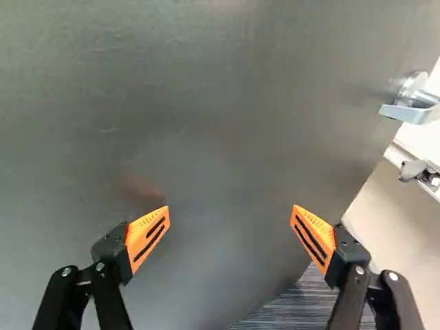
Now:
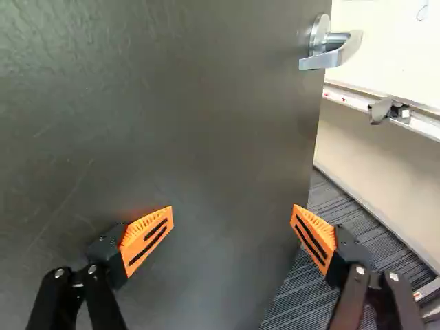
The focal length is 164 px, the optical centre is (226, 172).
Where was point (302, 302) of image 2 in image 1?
[267, 318]
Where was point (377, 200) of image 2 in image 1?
[379, 257]
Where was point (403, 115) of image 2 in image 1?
[433, 183]
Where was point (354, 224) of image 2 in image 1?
hidden
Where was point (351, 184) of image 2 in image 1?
[359, 233]
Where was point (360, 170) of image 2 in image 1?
[373, 223]
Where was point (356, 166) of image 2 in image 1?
[370, 217]
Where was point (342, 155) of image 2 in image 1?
[360, 201]
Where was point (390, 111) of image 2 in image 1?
[421, 174]
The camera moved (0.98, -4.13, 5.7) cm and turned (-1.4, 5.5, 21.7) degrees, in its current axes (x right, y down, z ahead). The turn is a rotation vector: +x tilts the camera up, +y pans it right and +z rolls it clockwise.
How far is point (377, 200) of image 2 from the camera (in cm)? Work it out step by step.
Match in image 1: (379, 257)
Lens distortion: too large to triangulate
Depth by eye: about 96.2 cm
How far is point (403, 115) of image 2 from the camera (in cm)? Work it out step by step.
Match in image 1: (433, 183)
Lens distortion: too large to triangulate
Depth by eye: about 60.1 cm
